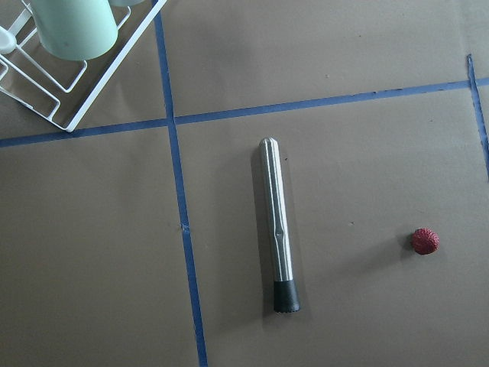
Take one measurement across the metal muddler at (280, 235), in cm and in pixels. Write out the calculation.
Actual size ≈ 20.6 cm
Opposite edges: (272, 138), (287, 312)
Size in pixels = √((287 − 272)² + (312 − 138)²) = 175 px
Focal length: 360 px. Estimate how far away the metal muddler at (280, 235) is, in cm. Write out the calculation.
Depth = focal length × actual size ÷ size in pixels = 360 × 20.6 ÷ 175 = 42.4 cm
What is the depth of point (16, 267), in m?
0.417
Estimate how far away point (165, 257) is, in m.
0.430
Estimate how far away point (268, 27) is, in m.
0.462
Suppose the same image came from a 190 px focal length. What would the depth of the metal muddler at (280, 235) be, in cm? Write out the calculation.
Depth = focal length × actual size ÷ size in pixels = 190 × 20.6 ÷ 175 = 22.4 cm
